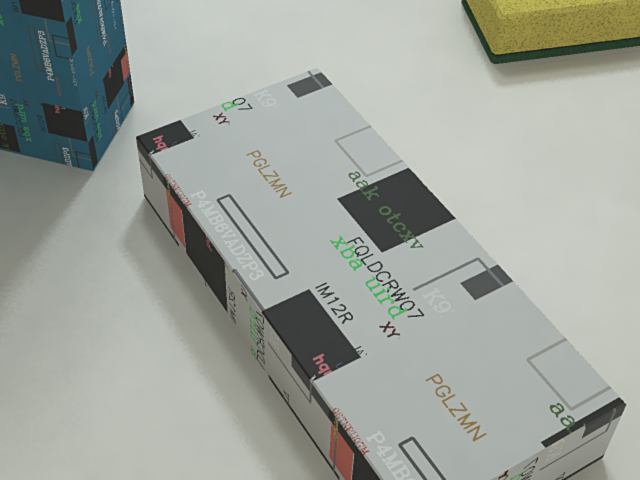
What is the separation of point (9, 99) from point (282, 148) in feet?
0.452

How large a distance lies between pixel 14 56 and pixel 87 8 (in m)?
0.041

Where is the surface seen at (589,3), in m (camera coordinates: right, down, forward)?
(0.148, -0.130, 0.598)

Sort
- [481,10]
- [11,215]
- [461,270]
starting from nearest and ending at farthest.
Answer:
[461,270] < [11,215] < [481,10]

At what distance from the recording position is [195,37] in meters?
0.624

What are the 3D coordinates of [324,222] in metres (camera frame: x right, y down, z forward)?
(0.002, -0.008, 0.476)

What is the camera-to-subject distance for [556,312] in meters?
0.501

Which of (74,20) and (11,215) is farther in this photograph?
(11,215)

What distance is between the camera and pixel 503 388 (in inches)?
16.62

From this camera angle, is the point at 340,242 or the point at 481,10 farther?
the point at 481,10

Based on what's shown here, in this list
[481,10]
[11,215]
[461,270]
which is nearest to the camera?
[461,270]

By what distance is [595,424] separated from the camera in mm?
416

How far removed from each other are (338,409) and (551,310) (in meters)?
0.136

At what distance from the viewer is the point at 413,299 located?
450 millimetres

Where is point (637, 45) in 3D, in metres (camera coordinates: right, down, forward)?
(0.183, -0.112, 0.627)

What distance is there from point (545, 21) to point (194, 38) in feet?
0.648

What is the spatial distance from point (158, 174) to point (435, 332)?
15.2cm

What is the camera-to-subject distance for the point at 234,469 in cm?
44.4

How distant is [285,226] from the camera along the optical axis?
0.474 m

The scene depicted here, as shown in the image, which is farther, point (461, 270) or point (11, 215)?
point (11, 215)

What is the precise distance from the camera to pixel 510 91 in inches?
23.63

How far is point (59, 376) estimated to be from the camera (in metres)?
0.471

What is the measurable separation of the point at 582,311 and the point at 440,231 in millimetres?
82
